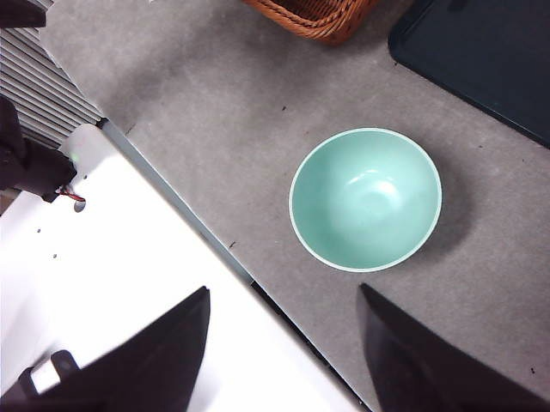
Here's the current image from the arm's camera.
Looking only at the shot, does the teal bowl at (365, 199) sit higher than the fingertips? Yes.
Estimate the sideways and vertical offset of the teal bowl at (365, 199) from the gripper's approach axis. To line the gripper up with the teal bowl at (365, 199) in its own frame, it should move 78 mm right and 54 mm down.
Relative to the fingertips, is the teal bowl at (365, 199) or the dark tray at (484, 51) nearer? Comparing distances from the fingertips to the teal bowl and to the dark tray, the shorter one belongs to the teal bowl.
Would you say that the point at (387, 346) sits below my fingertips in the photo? Yes.
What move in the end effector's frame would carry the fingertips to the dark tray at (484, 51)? The fingertips will meet the dark tray at (484, 51) after a gripper-frame move of 186 mm right, 75 mm up and 280 mm forward.
